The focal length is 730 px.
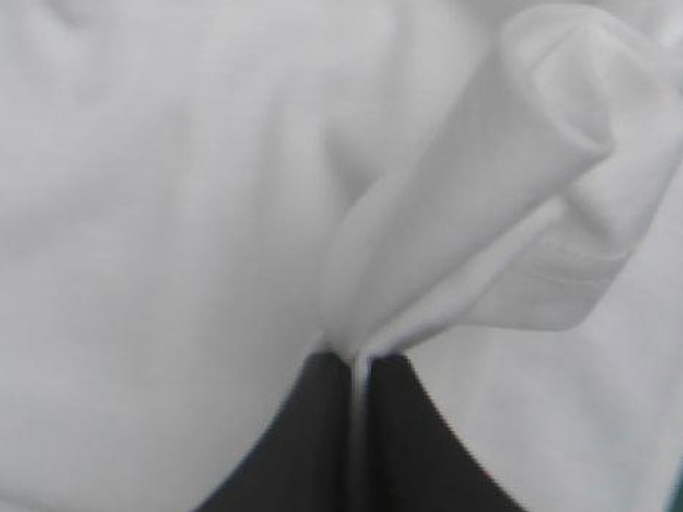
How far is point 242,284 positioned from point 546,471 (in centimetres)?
8.6

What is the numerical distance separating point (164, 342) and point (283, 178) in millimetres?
53

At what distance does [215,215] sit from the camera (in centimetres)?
18.2

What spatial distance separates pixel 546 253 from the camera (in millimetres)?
162

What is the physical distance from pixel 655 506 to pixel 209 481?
0.109 m

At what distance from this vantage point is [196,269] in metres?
0.185

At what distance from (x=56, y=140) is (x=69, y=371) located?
60 millimetres

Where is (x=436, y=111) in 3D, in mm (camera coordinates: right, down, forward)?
(22, -34, 168)

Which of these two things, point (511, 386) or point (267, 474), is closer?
point (267, 474)

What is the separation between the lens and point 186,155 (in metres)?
0.181

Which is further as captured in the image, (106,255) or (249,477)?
(106,255)

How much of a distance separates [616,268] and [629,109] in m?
0.036

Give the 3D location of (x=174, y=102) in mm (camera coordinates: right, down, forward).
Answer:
(-41, -38, 179)

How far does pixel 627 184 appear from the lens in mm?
160

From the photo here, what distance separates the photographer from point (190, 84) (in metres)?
0.178

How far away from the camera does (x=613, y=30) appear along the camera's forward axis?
0.514 feet

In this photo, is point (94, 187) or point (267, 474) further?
point (94, 187)

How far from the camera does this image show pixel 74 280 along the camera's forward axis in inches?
7.51

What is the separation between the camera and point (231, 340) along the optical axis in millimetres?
186

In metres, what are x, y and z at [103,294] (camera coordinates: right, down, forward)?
(-0.061, 0.010, 0.190)

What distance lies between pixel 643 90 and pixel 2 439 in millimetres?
184
